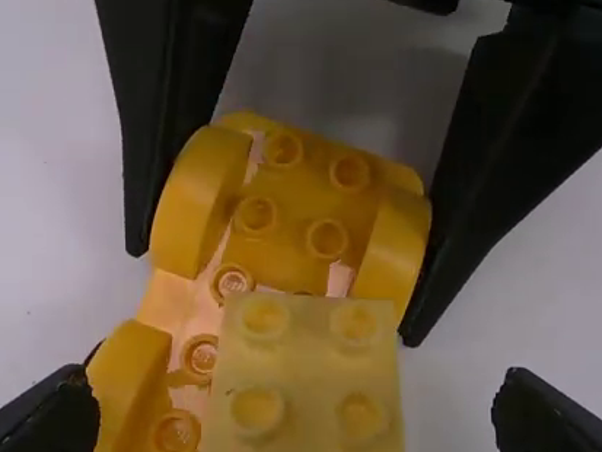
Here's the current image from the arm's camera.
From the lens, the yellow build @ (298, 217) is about 125 mm away.
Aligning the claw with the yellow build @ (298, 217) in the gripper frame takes 1 mm right and 13 mm up.
